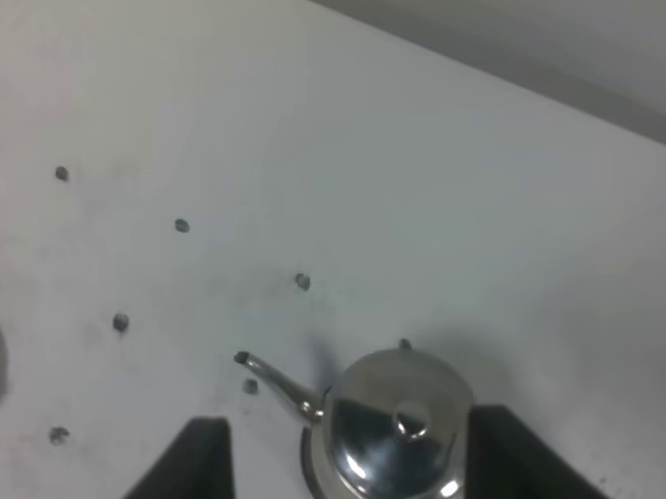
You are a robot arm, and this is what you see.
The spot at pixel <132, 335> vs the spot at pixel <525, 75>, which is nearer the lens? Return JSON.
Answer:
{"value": "spot at pixel <132, 335>"}
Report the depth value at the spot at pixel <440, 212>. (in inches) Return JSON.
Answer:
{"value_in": 19.2}
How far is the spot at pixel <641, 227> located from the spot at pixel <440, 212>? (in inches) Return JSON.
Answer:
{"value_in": 5.0}
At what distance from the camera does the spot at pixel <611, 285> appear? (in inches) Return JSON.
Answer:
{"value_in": 18.7}
